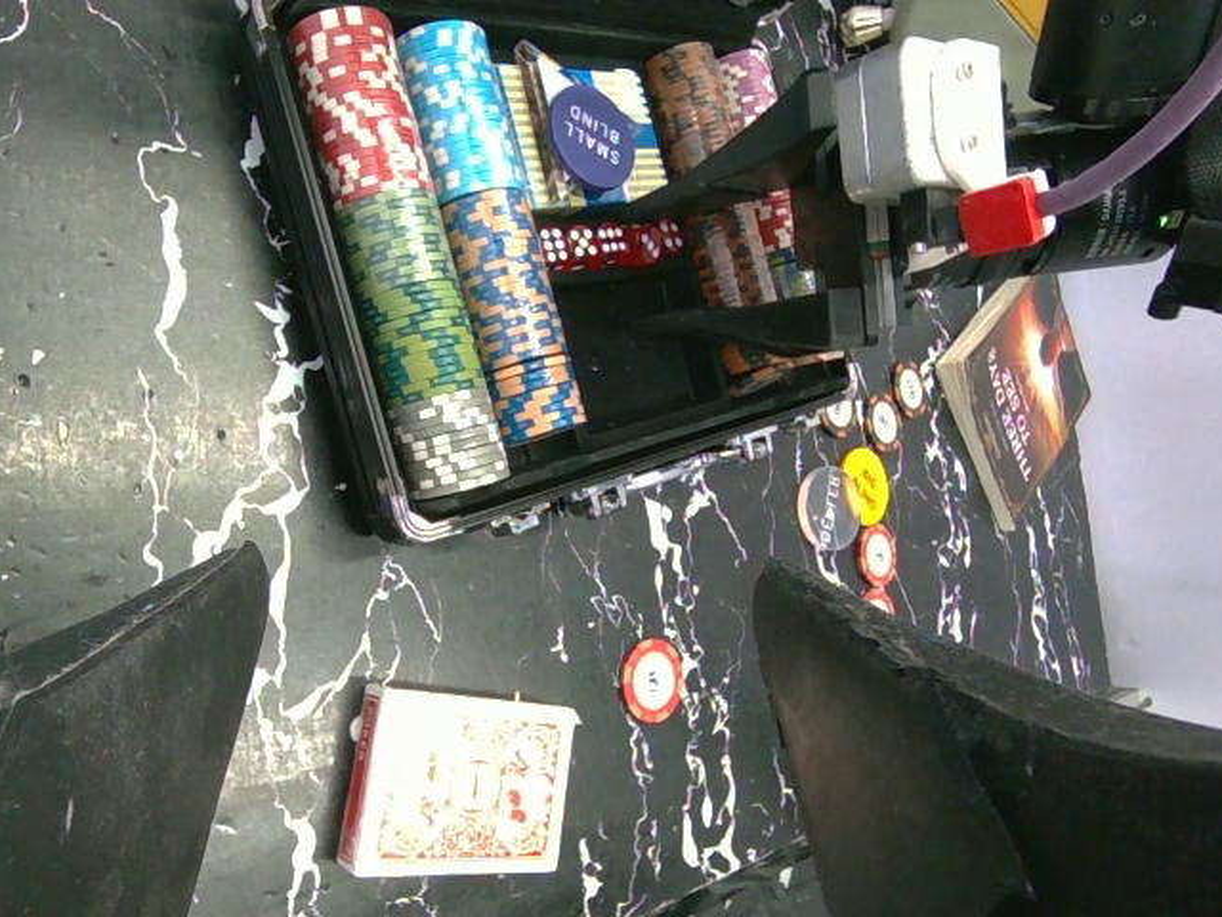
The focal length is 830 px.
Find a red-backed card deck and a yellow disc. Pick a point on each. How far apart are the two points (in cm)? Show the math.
Red-backed card deck: pixel (461, 774), depth ≈ 31.5 cm
Yellow disc: pixel (865, 469), depth ≈ 52.1 cm
Offset across the image ≈ 26.9 cm
Depth offset = 52.1 - 31.5 = 20.6 cm
Distance = √(offset across the image² + depth offset²) = √(26.9² + 20.6²) = 33.9 cm
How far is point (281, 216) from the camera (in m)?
0.31
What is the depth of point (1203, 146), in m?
0.27
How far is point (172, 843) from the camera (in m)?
0.11
